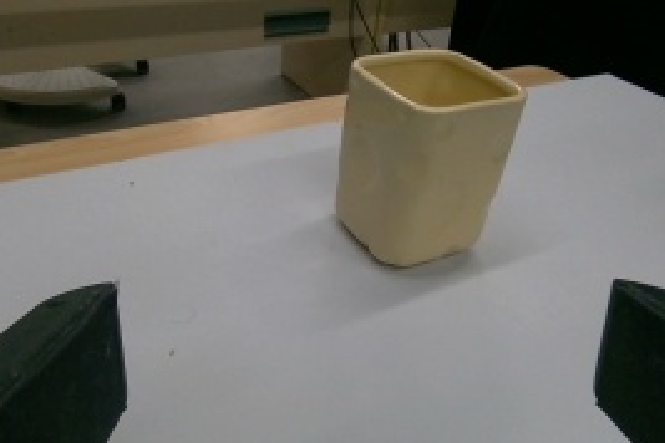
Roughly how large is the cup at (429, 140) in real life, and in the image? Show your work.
Actual span: about 13.5 cm
Opposite edges: (415, 262), (441, 50)
Span in the image = sqrt((441 - 415)^2 + (262 - 50)^2) = 214 px
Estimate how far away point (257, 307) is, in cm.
31.0
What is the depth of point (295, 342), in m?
0.292
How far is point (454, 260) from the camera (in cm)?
35.6
